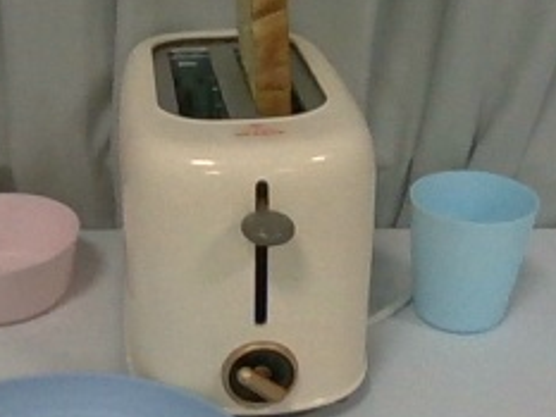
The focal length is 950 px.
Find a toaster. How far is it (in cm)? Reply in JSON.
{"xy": [246, 206], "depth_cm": 44.7}
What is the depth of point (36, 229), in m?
0.671
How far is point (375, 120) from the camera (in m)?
0.658
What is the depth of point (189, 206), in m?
0.451
